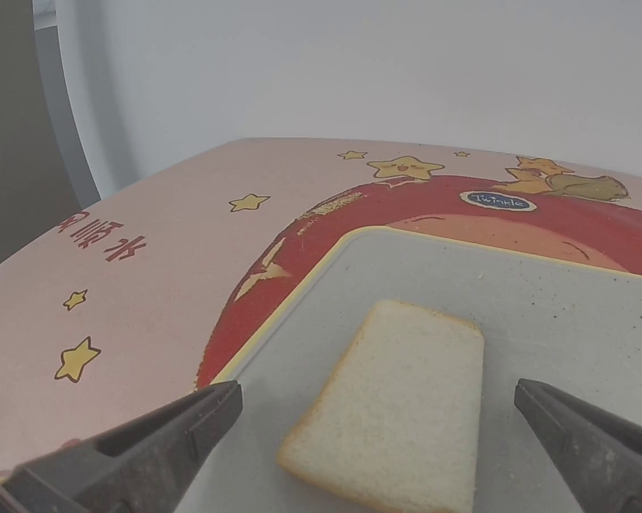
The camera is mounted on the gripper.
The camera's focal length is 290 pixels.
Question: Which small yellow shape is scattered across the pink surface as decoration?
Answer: Stars

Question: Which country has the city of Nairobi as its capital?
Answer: Nairobi is the capital of Kenya.

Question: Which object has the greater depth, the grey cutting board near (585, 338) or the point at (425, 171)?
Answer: point at (425, 171)

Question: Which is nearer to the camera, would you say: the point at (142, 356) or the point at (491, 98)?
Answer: point at (142, 356)

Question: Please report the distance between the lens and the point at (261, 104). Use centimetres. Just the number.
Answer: 49.3

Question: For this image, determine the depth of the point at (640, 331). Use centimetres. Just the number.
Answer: 8.8

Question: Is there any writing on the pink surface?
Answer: Yes, there are some red characters written on it.

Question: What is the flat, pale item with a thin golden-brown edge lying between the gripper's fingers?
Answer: A slice of bread

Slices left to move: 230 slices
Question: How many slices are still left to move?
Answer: 230 slices

